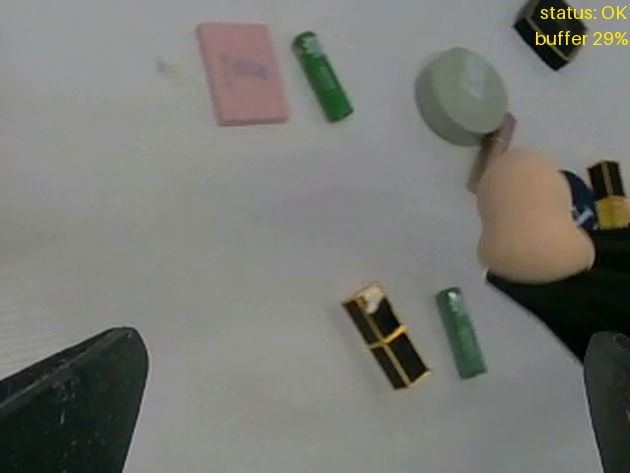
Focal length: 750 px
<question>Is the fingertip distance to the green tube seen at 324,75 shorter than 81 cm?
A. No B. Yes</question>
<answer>B</answer>
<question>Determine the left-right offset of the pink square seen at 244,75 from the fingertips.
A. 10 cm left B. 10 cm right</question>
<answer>A</answer>
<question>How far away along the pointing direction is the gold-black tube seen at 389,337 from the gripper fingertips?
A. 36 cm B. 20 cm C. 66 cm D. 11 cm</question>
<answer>B</answer>
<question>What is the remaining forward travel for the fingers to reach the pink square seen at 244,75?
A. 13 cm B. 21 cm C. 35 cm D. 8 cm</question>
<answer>C</answer>
